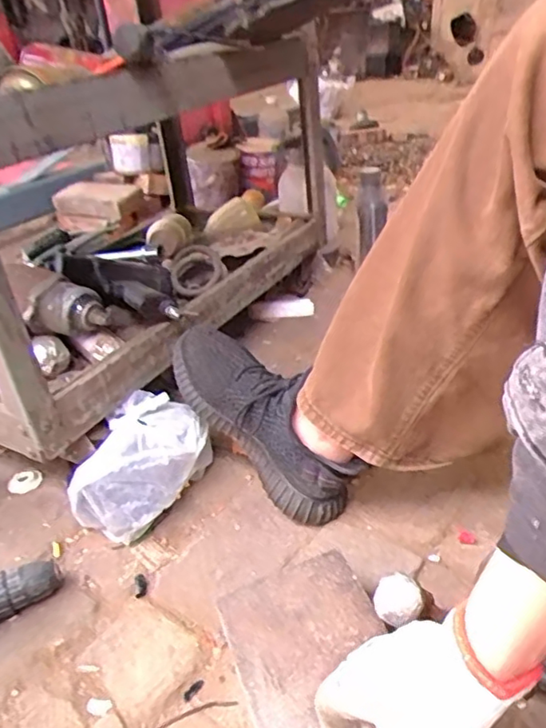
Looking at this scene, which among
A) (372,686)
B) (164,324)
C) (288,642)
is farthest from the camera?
(164,324)

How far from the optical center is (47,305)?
691 mm

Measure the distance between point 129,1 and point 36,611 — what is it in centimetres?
221.2

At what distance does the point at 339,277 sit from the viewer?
116.3 cm

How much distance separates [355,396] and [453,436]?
10.6cm

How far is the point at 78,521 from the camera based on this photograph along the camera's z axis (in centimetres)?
63.5

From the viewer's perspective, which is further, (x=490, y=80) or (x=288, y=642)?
(x=288, y=642)

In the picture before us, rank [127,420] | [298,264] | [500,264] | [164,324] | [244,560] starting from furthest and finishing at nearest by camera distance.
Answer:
[298,264] → [164,324] → [127,420] → [244,560] → [500,264]

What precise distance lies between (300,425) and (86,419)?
0.251 metres

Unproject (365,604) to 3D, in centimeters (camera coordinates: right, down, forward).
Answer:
(7.5, 19.5, 47.1)

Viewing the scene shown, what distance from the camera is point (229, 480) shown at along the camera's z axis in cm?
69.6

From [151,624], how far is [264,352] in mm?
534

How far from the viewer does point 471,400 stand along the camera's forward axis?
51.4 cm

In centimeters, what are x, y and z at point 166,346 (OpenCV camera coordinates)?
(-13.8, -2.2, 75.4)

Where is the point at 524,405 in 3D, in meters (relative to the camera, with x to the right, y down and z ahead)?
(0.132, 0.022, 0.306)

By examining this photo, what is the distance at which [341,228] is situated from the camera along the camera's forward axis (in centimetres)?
147.2

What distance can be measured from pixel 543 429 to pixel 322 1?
2.701 feet

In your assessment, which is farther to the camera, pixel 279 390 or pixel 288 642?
pixel 279 390

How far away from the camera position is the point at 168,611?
1.802 feet

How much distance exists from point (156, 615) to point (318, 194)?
30.84 inches

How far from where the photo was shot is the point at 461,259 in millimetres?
423

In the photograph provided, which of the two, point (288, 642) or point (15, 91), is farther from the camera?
point (15, 91)

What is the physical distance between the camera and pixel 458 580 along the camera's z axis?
55.1 cm
